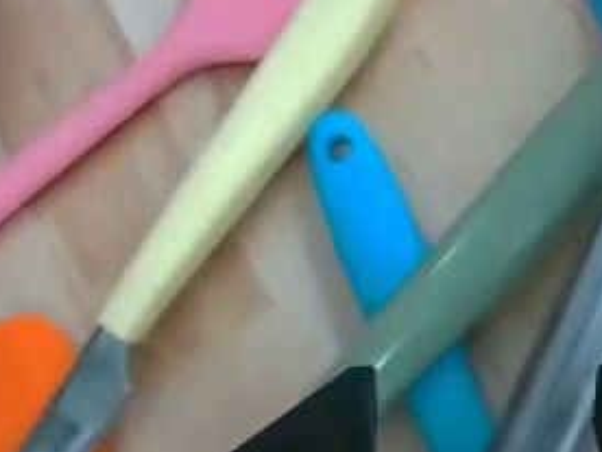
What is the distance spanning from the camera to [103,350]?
164 mm

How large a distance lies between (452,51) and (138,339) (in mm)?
97

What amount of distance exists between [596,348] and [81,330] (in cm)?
12.2

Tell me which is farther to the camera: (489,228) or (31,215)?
(31,215)

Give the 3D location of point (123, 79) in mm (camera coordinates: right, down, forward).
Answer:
(-44, -37, 196)

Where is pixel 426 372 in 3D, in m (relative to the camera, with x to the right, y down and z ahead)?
(0.025, 0.029, 0.137)

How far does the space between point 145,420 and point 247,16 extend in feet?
0.330

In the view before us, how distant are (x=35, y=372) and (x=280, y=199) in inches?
2.76

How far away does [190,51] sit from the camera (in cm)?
19.0

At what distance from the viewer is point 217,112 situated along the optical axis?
18.7 centimetres

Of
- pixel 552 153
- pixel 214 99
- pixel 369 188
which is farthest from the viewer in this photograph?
pixel 214 99

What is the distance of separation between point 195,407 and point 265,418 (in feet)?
0.056

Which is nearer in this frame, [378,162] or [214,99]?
[378,162]

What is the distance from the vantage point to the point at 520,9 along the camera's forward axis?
16.5 centimetres

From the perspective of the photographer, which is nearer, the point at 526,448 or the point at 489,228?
the point at 526,448

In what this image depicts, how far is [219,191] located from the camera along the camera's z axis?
0.164 metres

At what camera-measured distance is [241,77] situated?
0.187 metres

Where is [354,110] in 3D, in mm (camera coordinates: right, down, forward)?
(13, -27, 173)

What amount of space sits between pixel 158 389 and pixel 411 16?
10.6 cm

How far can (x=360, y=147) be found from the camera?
159mm

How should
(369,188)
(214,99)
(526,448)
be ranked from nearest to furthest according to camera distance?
(526,448) < (369,188) < (214,99)

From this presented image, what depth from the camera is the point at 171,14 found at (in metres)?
0.202

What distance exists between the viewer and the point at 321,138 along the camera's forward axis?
164 mm
